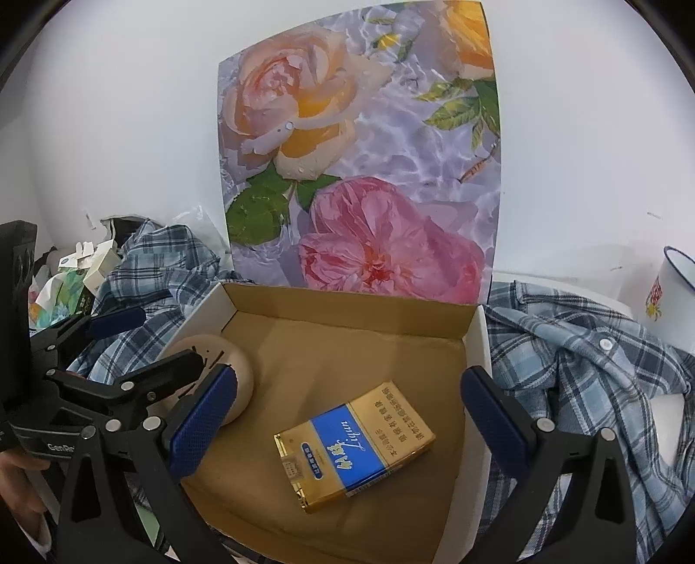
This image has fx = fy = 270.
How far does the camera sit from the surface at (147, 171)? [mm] Around 364 mm.
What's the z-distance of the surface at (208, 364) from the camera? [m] Roughly 0.184 m from the viewpoint.
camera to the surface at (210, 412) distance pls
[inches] 3.1 in or so.
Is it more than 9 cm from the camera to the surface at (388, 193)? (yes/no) Yes.
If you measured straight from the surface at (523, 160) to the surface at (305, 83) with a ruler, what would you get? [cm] Estimated: 22.0 cm.
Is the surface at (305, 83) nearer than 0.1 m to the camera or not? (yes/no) No.
